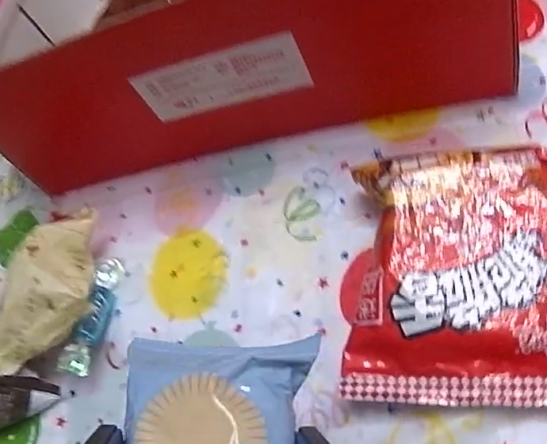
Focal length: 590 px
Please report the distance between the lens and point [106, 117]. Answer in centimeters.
The depth is 29.1 centimeters.
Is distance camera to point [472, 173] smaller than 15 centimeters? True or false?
false
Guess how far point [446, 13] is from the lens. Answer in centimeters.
The camera is 23.6 centimeters from point [446, 13].
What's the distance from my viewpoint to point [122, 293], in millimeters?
That's 299 millimeters.
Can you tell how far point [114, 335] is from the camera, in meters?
Looks like 0.287 meters.
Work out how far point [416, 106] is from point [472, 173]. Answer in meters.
About 0.072 meters.
